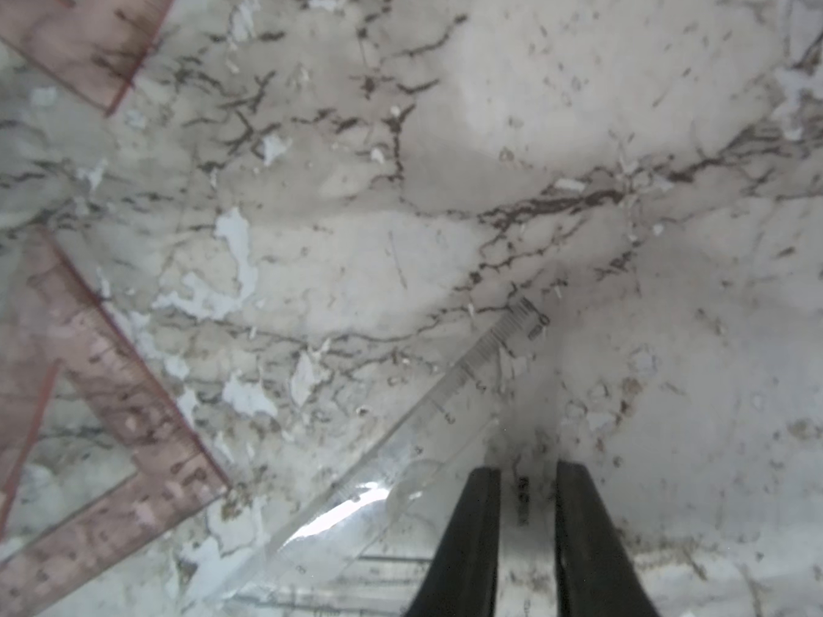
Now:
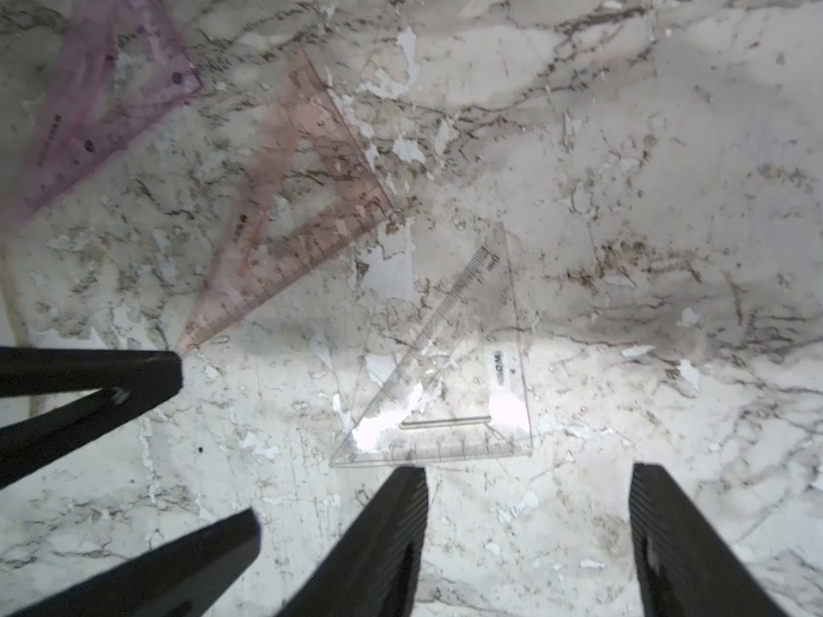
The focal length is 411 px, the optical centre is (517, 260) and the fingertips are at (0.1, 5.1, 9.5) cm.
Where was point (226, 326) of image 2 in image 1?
out of view
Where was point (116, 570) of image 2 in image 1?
out of view
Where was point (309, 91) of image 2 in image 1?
[69, 307]
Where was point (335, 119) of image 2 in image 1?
[120, 350]
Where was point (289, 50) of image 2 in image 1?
[26, 238]
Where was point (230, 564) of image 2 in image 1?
out of view
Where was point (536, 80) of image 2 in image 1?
[453, 297]
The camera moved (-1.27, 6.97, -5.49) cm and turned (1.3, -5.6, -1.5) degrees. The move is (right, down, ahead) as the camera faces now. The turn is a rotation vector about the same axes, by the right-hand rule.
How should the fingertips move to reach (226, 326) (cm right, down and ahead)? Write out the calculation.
In image 1: out of view, so can't triangulate
Estimated depth ≈ 17.3 cm
Right of the camera ≈ -12.3 cm
Down from the camera ≈ 2.6 cm
Offset = (right, down, depth) - fingertips = (-12.3, 2.6, 17.3) - (0.1, 5.1, 9.5) = (-12.4, -2.5, 7.8) cm
Is that point where the fingertips would close? no
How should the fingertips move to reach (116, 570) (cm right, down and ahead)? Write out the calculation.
In image 1: out of view, so can't triangulate
Estimated depth ≈ 7.8 cm
Right of the camera ≈ -7.7 cm
Down from the camera ≈ 5.5 cm
Offset = (right, down, depth) - fingertips = (-7.7, 5.5, 7.8) - (0.1, 5.1, 9.5) = (-7.8, 0.4, -1.7) cm
Is that point where the fingertips would close? no
